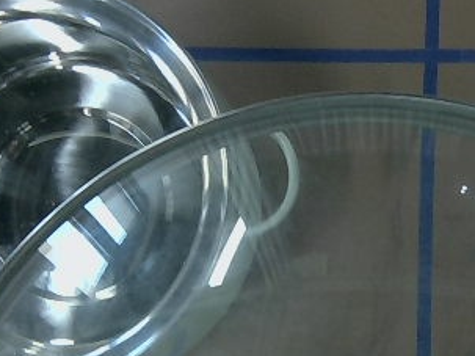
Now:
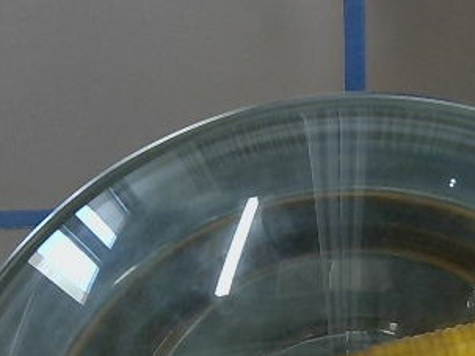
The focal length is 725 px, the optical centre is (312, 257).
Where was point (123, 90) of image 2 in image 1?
out of view
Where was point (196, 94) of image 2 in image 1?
out of view
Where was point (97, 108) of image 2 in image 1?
out of view
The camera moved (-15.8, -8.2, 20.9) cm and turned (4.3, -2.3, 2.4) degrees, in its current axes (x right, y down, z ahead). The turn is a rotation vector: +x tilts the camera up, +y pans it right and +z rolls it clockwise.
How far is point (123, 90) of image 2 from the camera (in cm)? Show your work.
Match in image 1: out of view, so can't triangulate
Estimated depth ≈ 36.0 cm
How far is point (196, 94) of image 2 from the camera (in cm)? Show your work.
Match in image 1: out of view, so can't triangulate
Estimated depth ≈ 35.6 cm
